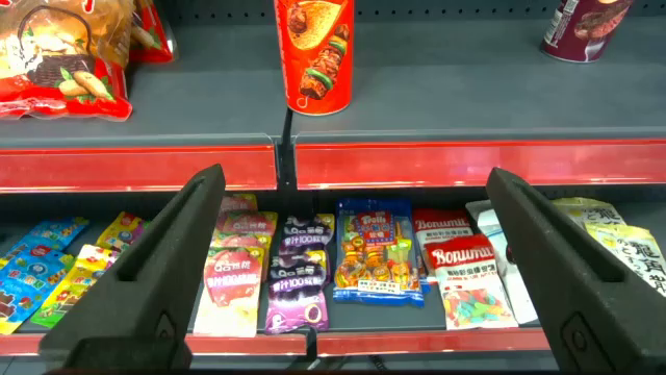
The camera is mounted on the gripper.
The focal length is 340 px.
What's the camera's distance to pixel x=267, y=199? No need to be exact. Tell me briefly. Measured from the camera, pixel x=267, y=199 is 757 mm away.
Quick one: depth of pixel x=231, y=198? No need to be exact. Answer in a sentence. Seen from the camera, pixel x=231, y=198 lies at a depth of 745 mm.
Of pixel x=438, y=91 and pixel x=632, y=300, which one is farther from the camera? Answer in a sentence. Comparing pixel x=438, y=91 and pixel x=632, y=300, the more distant object is pixel x=438, y=91.
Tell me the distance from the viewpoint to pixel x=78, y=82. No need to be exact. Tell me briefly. Pixel x=78, y=82 is at a depth of 322 mm.
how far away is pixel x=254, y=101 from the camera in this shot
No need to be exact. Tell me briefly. The z-distance from the camera to pixel x=254, y=101 is 345 mm.
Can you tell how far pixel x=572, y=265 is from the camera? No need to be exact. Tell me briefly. The distance between the lens and pixel x=572, y=265 is 85 mm.
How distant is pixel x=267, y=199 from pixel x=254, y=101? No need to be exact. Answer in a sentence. The segment joining pixel x=254, y=101 and pixel x=267, y=199 has a length of 431 mm.
